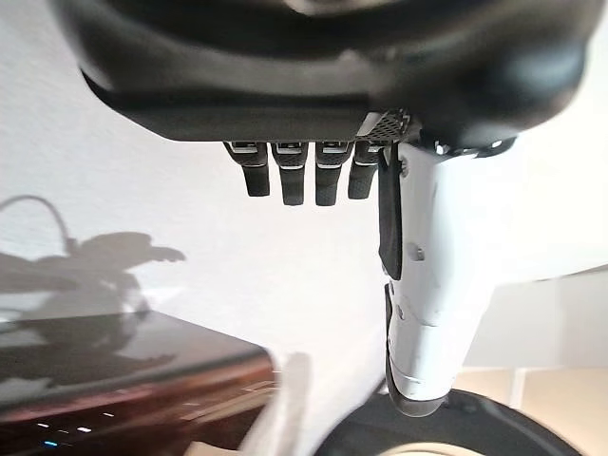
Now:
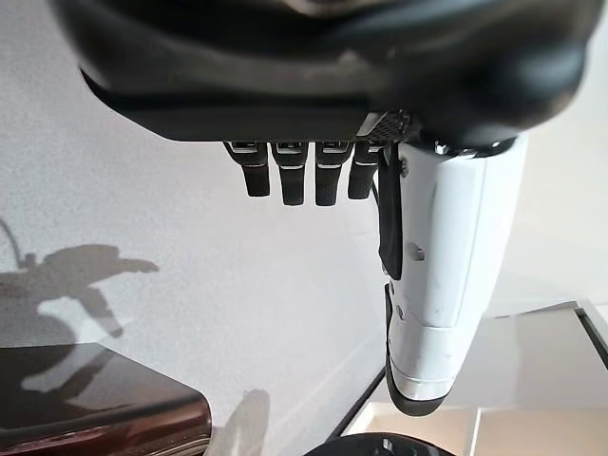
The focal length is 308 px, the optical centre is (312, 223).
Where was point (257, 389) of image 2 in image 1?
[299, 351]
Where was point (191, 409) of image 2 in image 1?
[256, 362]
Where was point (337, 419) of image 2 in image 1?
[373, 380]
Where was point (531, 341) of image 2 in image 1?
[575, 303]
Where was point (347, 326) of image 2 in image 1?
[381, 292]
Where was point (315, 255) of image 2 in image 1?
[347, 223]
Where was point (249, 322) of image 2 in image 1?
[287, 290]
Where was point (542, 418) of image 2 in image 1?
[590, 377]
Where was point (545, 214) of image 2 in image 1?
[593, 169]
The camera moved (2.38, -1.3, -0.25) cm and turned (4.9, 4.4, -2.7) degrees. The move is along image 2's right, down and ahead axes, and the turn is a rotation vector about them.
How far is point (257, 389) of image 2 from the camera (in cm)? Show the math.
In image 1: (299, 351)
Lens distortion: small
Without the rotation = (299, 351) rotated by (-4.9, -4.4, 2.7) degrees = (267, 383)
Shift in x = 267 - 257 = 10 px
Pixels from centre = 267 - 312 = -45 px
Depth = (focal length * move right - pixels from centre * move ahead) / shift = (308 * 2.38 - (-45) * (-0.25)) / 10 = (733.04 - 11.25) / 10 = 721.79 / 10 = 72.2 cm
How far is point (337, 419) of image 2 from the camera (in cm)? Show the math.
In image 1: (373, 380)
Lens distortion: small
Without the rotation = (373, 380) rotated by (-4.9, -4.4, 2.7) degrees = (343, 415)
Shift in x = 343 - 337 = 6 px, too small to triangulate
Depth by eye ≈ 89.9 cm
